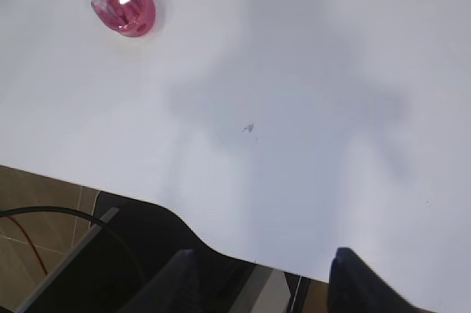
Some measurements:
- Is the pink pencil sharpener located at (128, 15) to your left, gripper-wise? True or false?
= True.
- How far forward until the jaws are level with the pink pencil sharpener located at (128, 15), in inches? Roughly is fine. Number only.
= 8
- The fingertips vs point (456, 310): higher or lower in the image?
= Higher.
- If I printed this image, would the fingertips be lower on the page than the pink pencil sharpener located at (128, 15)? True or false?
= True.
